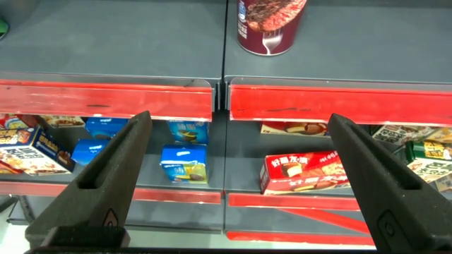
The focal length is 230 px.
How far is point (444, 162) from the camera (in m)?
0.434
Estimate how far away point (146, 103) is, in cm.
24.4
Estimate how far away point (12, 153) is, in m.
0.478
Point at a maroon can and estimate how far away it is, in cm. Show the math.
Location: (269, 17)
Endpoints: (237, 27), (297, 27)
Span in the image = 297 - 237 = 60 px
Actual span: about 5.9 cm
Distance from the camera = focal length * actual span / span in the image = 230 * 5.9 / 60 = 22.6 cm
